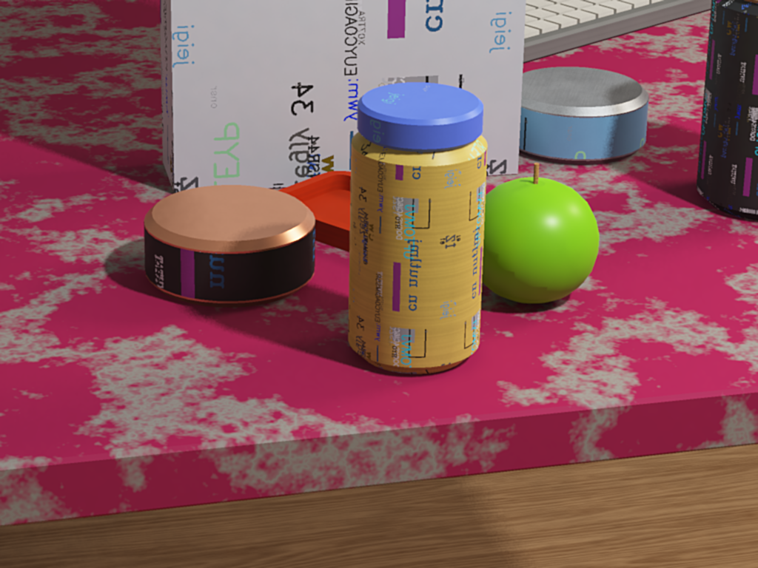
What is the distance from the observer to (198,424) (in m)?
0.95

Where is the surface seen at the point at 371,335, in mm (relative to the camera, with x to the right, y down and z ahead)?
(-4, 23, 990)

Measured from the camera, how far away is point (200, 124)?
1188mm

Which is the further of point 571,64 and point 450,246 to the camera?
point 571,64

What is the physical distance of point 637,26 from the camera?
150.7cm

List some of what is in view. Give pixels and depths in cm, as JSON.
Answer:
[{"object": "jar", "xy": [417, 227], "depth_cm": 96.2}]

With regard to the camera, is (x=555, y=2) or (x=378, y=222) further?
(x=555, y=2)

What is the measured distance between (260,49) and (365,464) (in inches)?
12.29

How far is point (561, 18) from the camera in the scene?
4.840 feet

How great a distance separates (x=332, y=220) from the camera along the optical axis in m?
1.14

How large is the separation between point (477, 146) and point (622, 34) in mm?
558

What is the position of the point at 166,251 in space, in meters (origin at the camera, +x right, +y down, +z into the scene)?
(-0.103, -0.016, 1.057)

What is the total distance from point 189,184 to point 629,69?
363 mm

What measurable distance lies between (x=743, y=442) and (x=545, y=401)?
9.9 centimetres

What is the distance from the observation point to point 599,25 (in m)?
1.48

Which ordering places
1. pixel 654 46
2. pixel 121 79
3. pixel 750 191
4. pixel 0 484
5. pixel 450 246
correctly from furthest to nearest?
pixel 654 46 > pixel 121 79 > pixel 750 191 > pixel 450 246 > pixel 0 484

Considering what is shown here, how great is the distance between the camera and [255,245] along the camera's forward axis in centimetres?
104.9

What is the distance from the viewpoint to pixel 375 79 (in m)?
1.20
